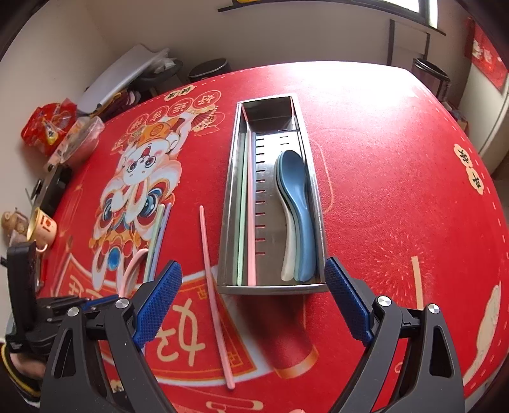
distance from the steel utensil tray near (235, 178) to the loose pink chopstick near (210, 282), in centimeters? It comes to 12.2 centimeters.
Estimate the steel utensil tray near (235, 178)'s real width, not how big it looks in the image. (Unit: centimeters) Approximately 9.4 centimeters.
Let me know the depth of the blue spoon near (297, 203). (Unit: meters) It's 0.197 meters away.
